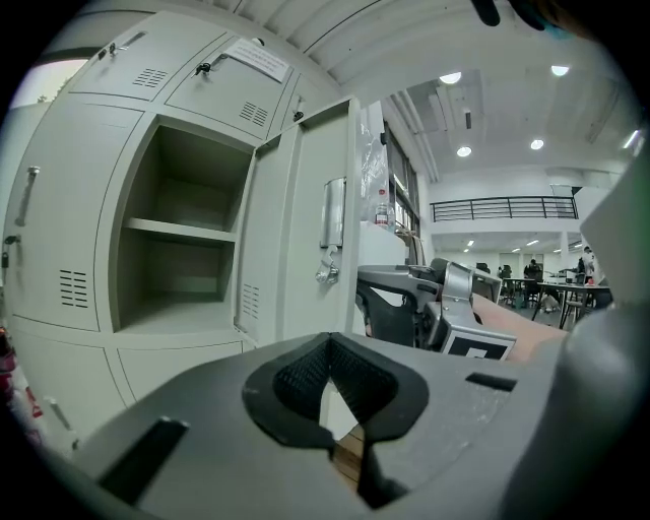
Estimate the distance from the camera to point <381, 243>. Report lengths in centimetres. Round it.
=> 63 cm
What's the distance from my viewpoint to the door located at <305, 182>, in centimetres? Round it.
=> 22 cm
Distance, the door located at <305, 182> to point <324, 129>, in centimetres? Round it.
=> 10 cm
Of the two, point <441, 190> and point <324, 129>, which is closest to the camera?
=> point <324, 129>
Camera distance of point <427, 146>, in centimetres? Round it.
=> 365 cm
If I drew a straight line from point <279, 169> to point <406, 167>, how long would it be, in centimetres? Round it.
=> 553 cm
is the camera less than 670 cm away from point <406, 167>
=> yes
what depth is point <279, 169> at
Report lengths in centimetres. Round it.
=> 24 cm
